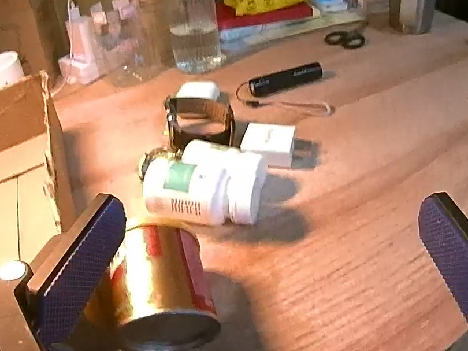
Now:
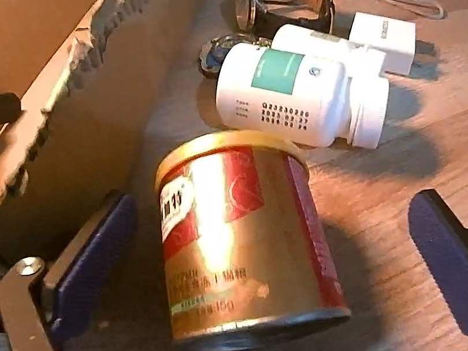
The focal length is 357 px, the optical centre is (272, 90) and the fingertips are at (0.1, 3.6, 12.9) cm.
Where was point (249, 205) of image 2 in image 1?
[154, 255]
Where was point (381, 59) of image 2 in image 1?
[257, 161]
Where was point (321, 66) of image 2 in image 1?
[206, 173]
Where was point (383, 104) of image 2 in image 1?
[249, 194]
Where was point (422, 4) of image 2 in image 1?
[312, 105]
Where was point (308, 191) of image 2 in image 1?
[197, 251]
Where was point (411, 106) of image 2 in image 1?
[289, 190]
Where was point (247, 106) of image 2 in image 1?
[161, 200]
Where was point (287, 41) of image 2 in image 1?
[192, 153]
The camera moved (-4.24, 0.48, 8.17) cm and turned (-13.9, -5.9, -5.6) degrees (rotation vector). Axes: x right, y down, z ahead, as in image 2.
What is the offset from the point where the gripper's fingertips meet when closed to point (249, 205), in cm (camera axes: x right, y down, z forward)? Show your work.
Match in image 1: (154, 255)
Lens distortion: too large to triangulate
Depth by eye ≈ 9.3 cm
Right of the camera = (x − centre x) × depth / focal length = (249 − 272) × 9.3 / 357 = -0.6 cm
Down from the camera = (y − centre y) × depth / focal length = (205 − 90) × 9.3 / 357 = 3.0 cm
From the fingertips = (right, down, depth) − fingertips = (-0.6, 3.0, 9.3) − (0.1, 3.6, 12.9) = (-0.7, -0.6, -3.6) cm
Would closing now pinch that exact spot? maybe
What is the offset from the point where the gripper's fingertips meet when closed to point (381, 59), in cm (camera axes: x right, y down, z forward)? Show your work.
Match in image 1: (257, 161)
Lens distortion: small
With the camera's turn undone = (257, 161) rotated by (13.9, 5.9, 5.6) degrees = (291, 74)
Shift in x = 291 − 381 = -90 px
Pixels from centre = 291 − 272 = 19 px
Depth = (focal length × move right − pixels from centre × move ahead) / shift = (357 × (-4.24) − 19 × 8.17) / (-90) = (-1513.68 − 155.23) / (-90) = -1668.91 / (-90) = 18.5 cm
Right of the camera ≈ 5.8 cm
Down from the camera ≈ -1.7 cm
From the fingertips = (right, down, depth) − fingertips = (5.8, -1.7, 18.5) − (0.1, 3.6, 12.9) = (5.7, -5.3, 5.6) cm
Would closing now pinch that exact spot? no
